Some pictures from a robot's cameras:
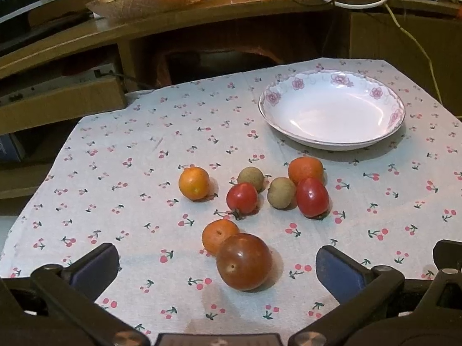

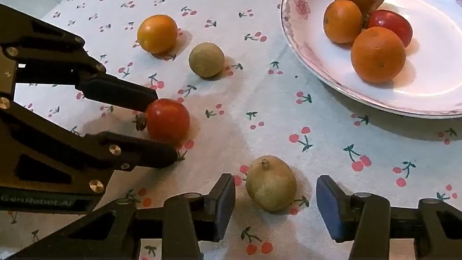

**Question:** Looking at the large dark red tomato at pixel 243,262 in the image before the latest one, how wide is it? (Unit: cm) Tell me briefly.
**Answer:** Close to 3.9 cm.

